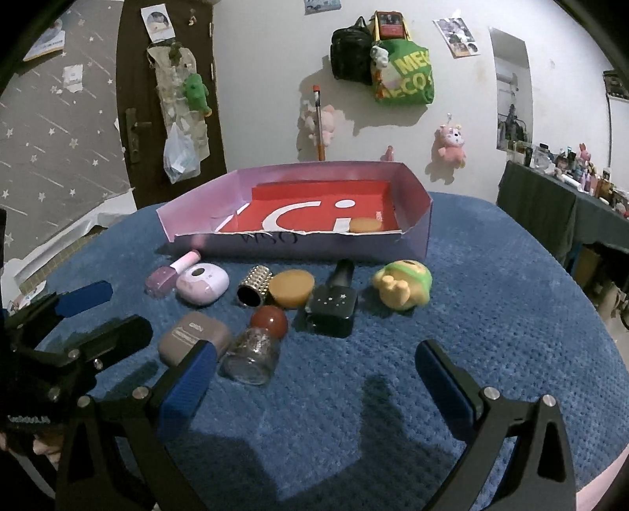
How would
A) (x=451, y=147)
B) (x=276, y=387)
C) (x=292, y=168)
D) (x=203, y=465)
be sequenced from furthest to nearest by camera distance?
(x=451, y=147) > (x=292, y=168) > (x=276, y=387) > (x=203, y=465)

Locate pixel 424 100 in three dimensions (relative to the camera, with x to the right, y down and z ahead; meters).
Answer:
(0.560, -0.882, 0.903)

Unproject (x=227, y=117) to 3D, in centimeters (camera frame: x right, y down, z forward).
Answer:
(-57.1, -100.9, 125.8)

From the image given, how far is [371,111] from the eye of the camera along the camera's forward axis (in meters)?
1.10

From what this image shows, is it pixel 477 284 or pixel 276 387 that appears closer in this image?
pixel 276 387

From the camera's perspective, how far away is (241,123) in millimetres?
1272

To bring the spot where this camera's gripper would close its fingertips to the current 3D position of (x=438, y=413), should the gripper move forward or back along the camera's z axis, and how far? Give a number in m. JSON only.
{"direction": "back", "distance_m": 0.025}

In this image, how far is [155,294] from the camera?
211mm

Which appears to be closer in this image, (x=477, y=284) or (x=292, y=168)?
(x=477, y=284)

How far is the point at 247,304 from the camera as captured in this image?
0.20 metres

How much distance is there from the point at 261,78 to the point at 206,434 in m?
1.61

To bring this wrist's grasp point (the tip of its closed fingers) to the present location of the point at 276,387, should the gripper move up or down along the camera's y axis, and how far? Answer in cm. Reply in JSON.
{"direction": "down", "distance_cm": 3.3}

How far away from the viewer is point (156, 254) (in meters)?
0.30

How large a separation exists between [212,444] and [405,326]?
5.88 inches

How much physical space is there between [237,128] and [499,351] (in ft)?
5.43

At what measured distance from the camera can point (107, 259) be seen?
12.43 inches

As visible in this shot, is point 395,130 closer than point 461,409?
No

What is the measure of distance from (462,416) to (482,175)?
1.59m

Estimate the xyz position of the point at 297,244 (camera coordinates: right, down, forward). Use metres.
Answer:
(-0.017, -0.027, 0.232)

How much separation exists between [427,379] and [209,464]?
0.12 metres

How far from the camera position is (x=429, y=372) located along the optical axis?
0.09m

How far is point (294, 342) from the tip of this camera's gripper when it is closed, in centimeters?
3.9

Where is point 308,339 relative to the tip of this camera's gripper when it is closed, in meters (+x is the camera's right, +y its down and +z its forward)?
(-0.006, 0.010, 0.035)

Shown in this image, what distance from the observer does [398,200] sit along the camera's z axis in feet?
1.19

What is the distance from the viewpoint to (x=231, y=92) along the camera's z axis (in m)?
1.15

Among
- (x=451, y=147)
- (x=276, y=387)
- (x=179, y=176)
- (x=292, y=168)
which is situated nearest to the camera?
(x=276, y=387)

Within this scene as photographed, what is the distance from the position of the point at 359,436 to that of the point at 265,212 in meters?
0.35
